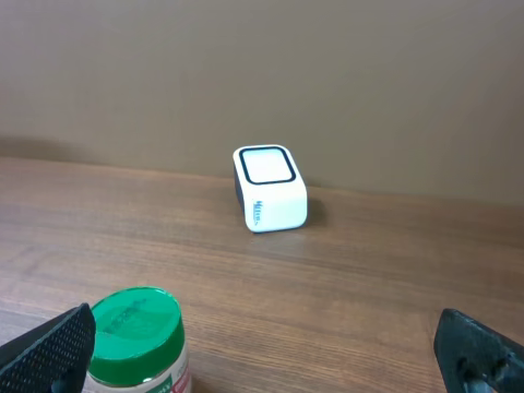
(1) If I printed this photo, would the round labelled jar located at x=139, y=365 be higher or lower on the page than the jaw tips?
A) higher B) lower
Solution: B
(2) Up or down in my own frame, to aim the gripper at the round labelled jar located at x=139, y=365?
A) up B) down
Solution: B
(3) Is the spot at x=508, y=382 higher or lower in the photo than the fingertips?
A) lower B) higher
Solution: A
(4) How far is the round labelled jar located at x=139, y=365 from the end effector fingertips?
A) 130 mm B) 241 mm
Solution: A
